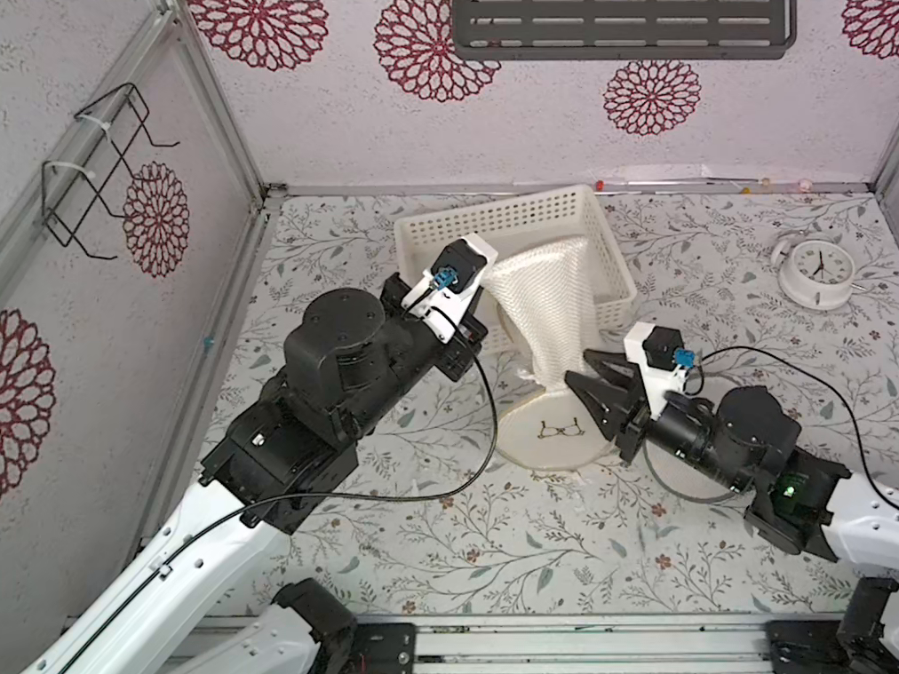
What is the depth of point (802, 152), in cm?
124.0
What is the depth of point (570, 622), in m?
0.784
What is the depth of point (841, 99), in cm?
114.8
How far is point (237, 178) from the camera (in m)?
1.223
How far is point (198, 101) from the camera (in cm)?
108.0
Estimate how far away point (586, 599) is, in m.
0.797
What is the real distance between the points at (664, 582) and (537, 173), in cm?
73.0
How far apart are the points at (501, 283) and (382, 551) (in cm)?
45.2
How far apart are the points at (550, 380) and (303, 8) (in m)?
0.695
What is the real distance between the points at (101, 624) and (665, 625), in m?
0.602
